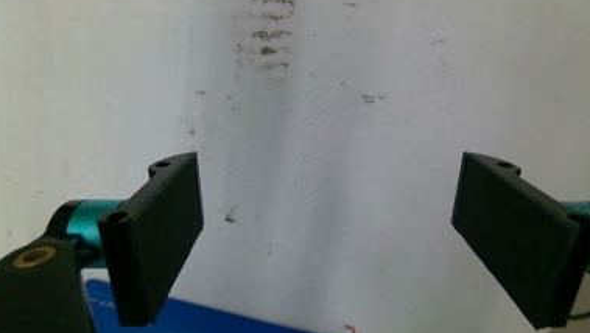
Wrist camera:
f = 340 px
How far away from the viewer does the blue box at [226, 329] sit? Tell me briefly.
11.0 inches, roughly.

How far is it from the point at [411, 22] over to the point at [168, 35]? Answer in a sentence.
My estimate is 7.0 inches.

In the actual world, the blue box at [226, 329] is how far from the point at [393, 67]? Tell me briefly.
~9.6 inches

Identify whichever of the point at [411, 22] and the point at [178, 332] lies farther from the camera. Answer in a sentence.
The point at [178, 332] is more distant.

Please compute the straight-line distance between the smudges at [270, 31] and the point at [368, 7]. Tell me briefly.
Somewhere around 2.8 inches.

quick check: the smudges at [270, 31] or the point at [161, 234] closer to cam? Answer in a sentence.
It looks like the point at [161, 234] is nearer.

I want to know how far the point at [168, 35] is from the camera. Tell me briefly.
10.1 inches or so.

